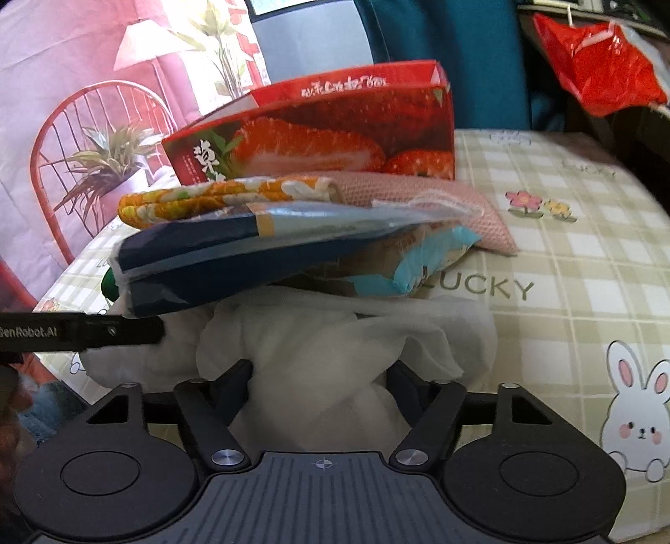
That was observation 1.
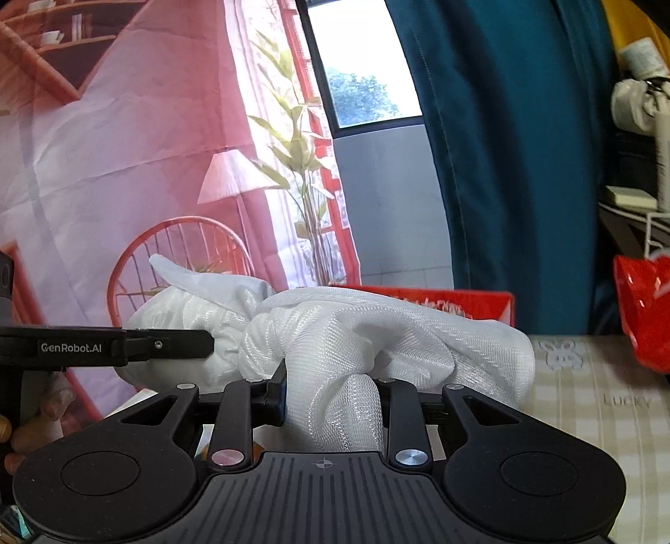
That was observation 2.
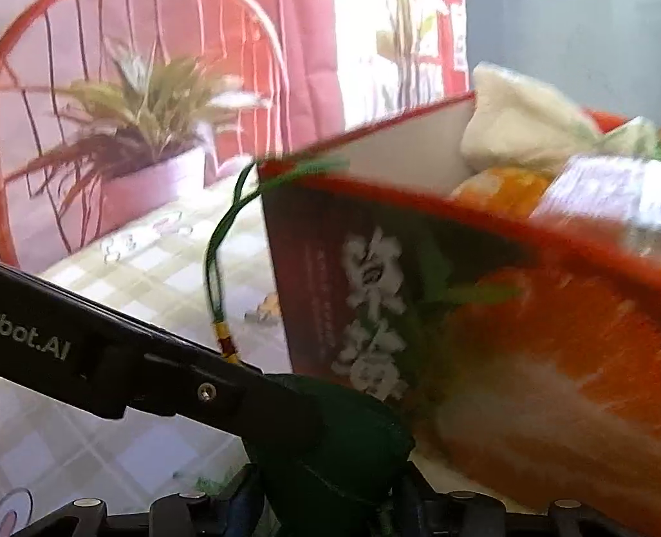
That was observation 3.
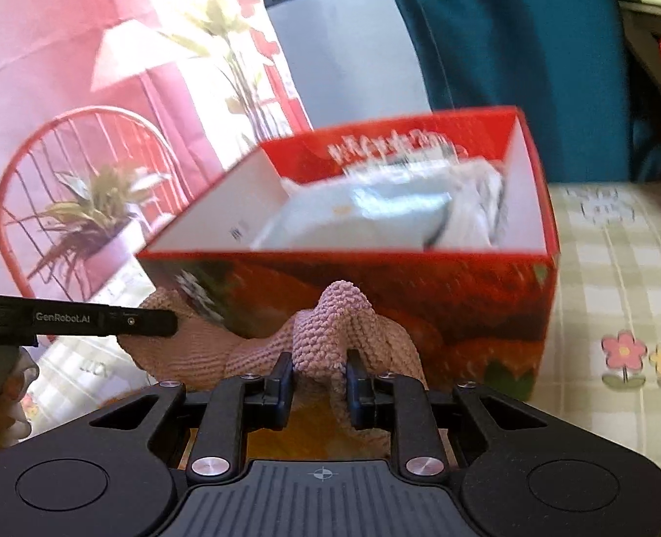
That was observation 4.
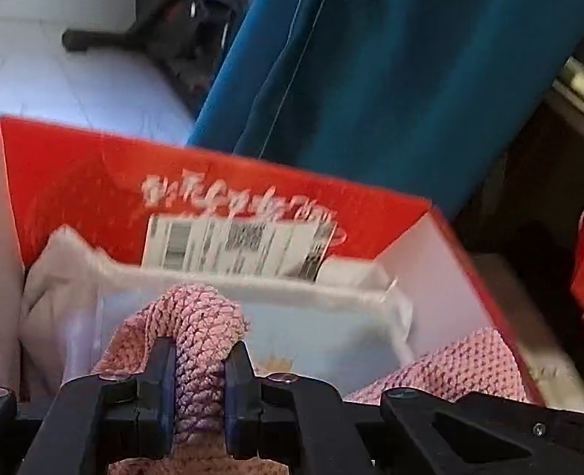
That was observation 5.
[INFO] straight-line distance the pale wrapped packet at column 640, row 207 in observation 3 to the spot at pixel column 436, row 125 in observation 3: 17cm
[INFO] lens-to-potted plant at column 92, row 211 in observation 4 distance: 55cm
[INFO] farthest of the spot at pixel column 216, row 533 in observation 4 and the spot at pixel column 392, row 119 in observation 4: the spot at pixel column 392, row 119 in observation 4
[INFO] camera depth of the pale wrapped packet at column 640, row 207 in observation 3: 16cm
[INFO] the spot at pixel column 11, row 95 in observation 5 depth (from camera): 136cm
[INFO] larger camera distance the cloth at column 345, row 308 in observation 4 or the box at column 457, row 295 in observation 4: the box
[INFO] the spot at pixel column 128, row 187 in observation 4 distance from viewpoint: 61cm
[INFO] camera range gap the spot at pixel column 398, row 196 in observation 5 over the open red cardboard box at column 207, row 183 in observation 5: 6cm
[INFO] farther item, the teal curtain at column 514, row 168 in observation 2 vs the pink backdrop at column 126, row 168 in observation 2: the pink backdrop
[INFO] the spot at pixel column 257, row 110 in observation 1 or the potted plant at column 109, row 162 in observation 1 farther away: the potted plant at column 109, row 162 in observation 1
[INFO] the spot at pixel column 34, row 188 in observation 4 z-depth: 45cm
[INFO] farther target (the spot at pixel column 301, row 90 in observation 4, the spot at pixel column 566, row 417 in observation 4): the spot at pixel column 301, row 90 in observation 4
